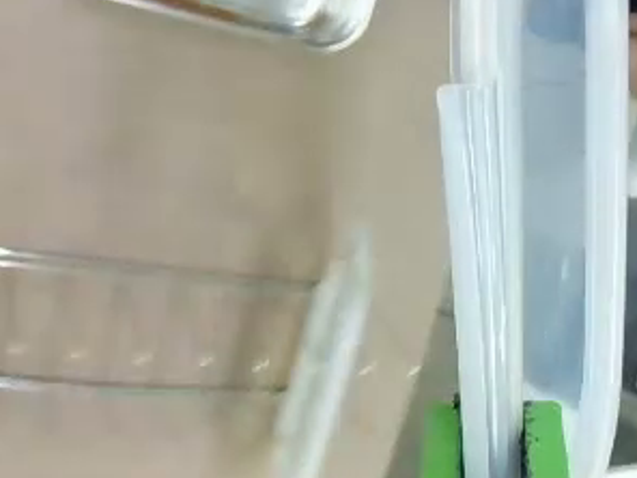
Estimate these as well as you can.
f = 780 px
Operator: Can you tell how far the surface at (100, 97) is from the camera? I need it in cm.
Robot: approx. 46.8 cm
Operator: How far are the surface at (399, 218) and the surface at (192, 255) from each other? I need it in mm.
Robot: approx. 159 mm
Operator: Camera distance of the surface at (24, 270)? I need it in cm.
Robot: approx. 48.4 cm
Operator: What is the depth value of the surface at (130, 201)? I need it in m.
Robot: approx. 0.498 m
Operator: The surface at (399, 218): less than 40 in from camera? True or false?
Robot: true
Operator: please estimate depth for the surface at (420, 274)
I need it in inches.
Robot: approx. 24.0 in
